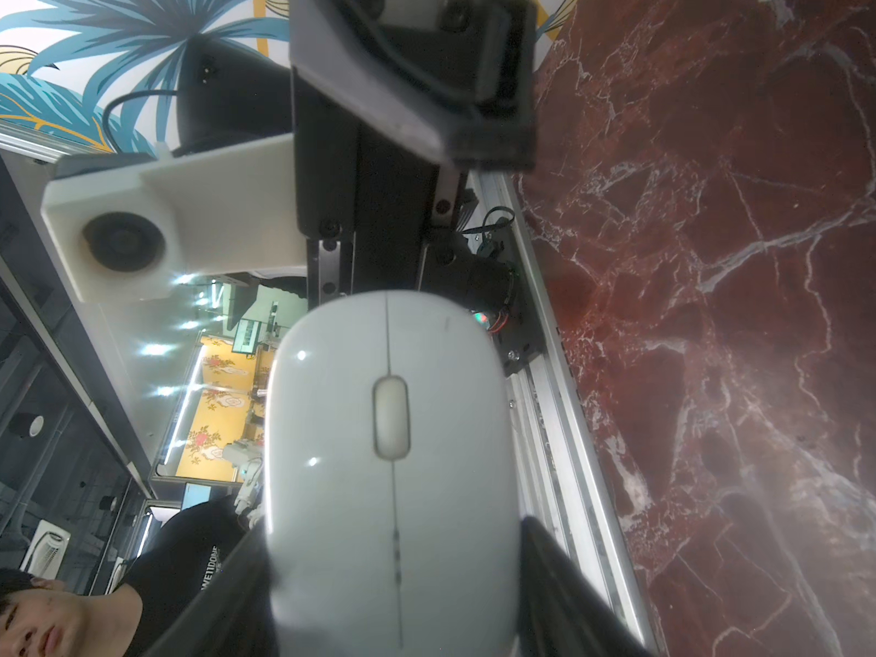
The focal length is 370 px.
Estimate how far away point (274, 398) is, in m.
0.079
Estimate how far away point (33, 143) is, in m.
0.640
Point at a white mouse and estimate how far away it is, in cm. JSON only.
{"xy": [395, 518], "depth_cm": 7.1}
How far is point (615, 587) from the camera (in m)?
0.270
